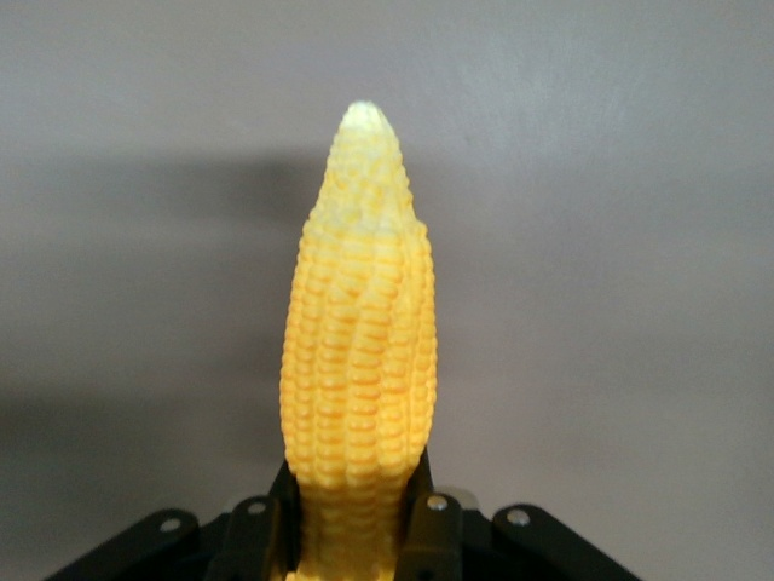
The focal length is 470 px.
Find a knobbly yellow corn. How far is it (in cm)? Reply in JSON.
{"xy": [358, 357], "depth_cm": 11.9}
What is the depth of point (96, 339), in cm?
27.1
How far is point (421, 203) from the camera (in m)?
0.241
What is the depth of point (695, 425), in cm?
27.7
